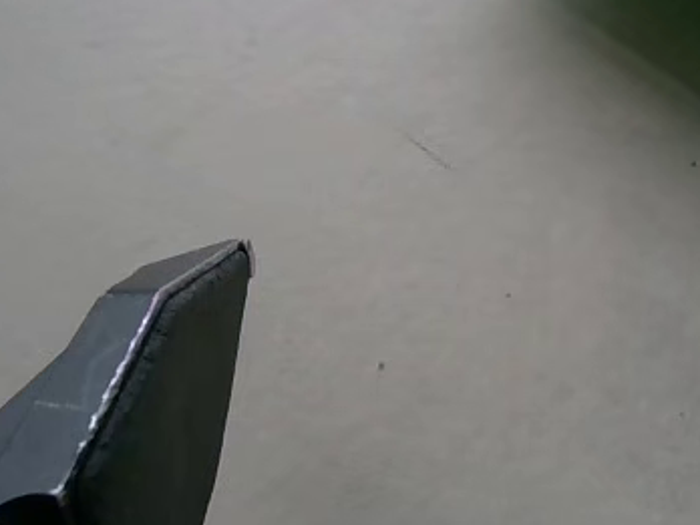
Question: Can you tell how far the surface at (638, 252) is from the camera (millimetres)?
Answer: 139

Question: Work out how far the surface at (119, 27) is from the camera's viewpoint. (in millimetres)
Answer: 175

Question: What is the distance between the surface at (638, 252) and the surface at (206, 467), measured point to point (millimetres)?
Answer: 87

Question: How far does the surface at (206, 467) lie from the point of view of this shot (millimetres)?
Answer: 91

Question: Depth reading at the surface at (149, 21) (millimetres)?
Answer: 176

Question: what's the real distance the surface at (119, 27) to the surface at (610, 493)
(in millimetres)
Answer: 136

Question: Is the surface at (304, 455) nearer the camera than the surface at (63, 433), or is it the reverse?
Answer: surface at (63, 433)

